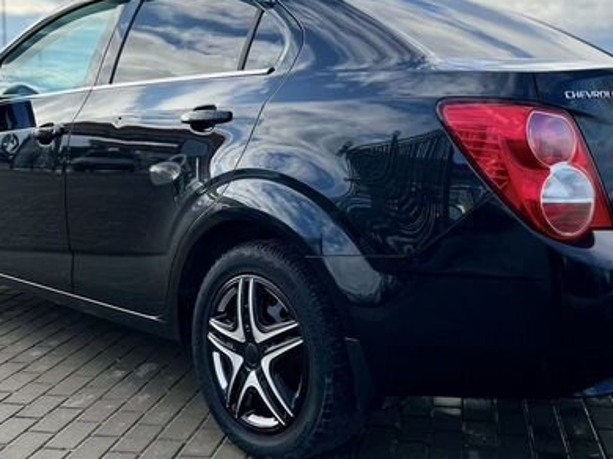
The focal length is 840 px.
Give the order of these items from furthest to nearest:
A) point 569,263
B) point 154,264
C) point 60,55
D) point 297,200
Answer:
point 60,55 > point 154,264 > point 297,200 > point 569,263

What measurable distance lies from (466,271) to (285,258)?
63cm

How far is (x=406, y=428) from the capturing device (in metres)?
3.18

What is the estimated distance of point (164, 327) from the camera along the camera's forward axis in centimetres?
327

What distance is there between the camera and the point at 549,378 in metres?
2.32

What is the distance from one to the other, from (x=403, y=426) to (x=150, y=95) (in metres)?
1.58

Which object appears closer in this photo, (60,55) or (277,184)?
(277,184)

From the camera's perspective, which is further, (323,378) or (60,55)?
(60,55)

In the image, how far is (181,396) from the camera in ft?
11.5

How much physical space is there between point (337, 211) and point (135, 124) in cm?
107

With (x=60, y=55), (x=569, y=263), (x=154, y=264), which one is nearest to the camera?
(x=569, y=263)

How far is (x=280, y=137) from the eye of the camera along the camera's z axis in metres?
2.71

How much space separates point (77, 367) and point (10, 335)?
66cm

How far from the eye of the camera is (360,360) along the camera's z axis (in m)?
2.55

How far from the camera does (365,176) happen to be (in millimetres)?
2476

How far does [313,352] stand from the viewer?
262cm

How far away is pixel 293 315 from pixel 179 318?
26.4 inches

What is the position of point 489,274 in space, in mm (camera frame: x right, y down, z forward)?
(501, 122, 2295)

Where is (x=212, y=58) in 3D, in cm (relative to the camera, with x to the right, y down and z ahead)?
(-35, -63, 311)

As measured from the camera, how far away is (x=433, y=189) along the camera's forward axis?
2.34 metres

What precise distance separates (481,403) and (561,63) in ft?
4.75

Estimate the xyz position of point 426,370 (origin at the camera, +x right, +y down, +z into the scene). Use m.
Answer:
(0.35, 0.41, 2.47)

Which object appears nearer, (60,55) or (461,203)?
(461,203)
